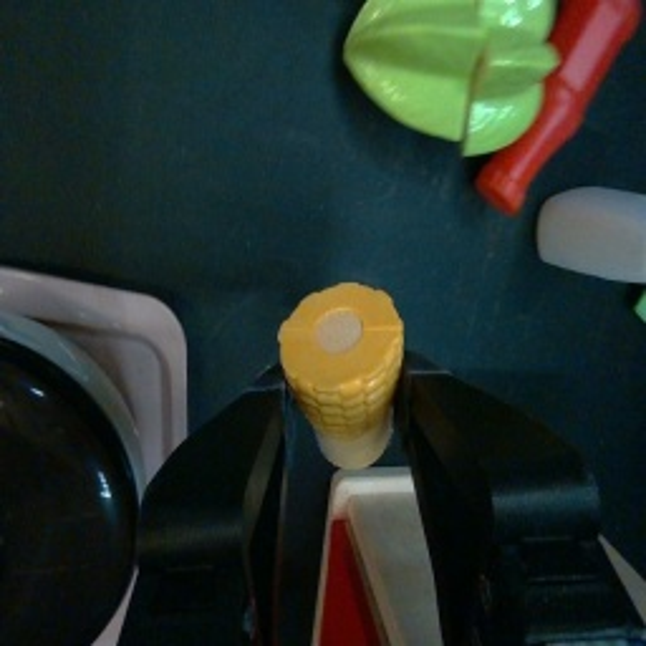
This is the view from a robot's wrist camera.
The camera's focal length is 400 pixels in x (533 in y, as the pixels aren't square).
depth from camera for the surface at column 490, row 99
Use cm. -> 14.8 cm
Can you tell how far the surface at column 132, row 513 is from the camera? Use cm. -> 14.7 cm
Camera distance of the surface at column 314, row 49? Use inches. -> 6.3 in
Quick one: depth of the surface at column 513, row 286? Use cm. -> 21.3 cm
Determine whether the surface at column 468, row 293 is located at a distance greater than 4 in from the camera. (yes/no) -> Yes
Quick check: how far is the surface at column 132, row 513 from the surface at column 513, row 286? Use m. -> 0.198 m
